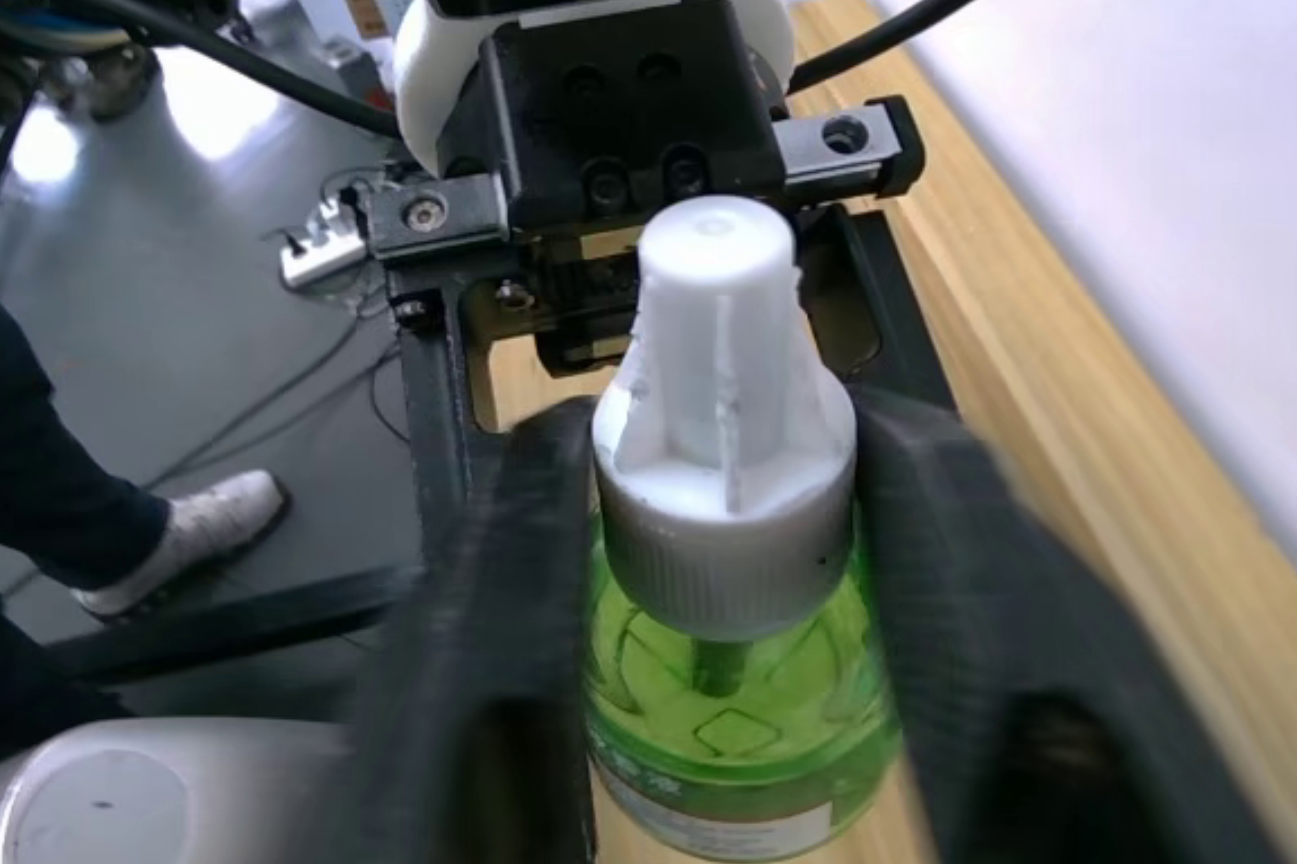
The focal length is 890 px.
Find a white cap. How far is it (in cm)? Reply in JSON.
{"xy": [722, 416], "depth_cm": 7.5}
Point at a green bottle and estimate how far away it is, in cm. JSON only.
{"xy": [743, 720], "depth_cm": 9.6}
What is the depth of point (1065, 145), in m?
0.40
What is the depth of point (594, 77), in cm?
12.5
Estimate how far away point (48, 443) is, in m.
0.91
